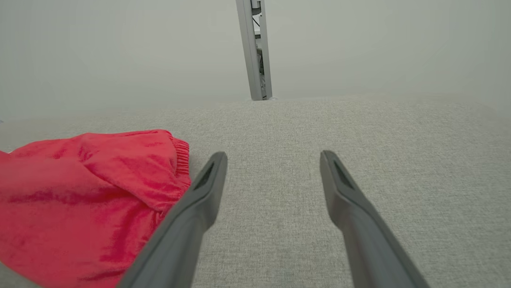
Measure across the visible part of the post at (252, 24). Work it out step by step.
Real size ≈ 7.0 cm
Edges: (239, 25), (266, 23)
Apparent size = √((266 − 239)² + (25 − 23)²) = 27 px
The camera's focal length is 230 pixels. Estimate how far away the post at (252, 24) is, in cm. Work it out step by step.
Depth = focal length × real size ÷ apparent size = 230 × 7.0 ÷ 27 = 59.6 cm
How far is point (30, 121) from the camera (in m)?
0.447
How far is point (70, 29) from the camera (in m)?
0.642
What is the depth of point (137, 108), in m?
0.765
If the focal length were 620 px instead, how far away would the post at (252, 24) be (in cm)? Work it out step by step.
Depth = focal length × real size ÷ apparent size = 620 × 7.0 ÷ 27 = 160.7 cm
